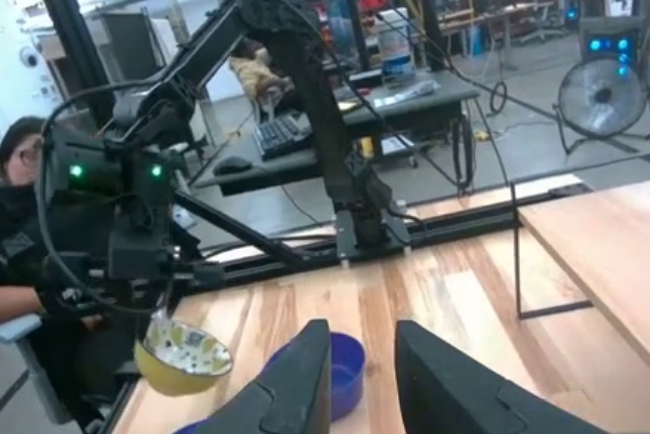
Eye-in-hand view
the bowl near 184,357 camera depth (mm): 566
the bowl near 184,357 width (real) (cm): 9.7
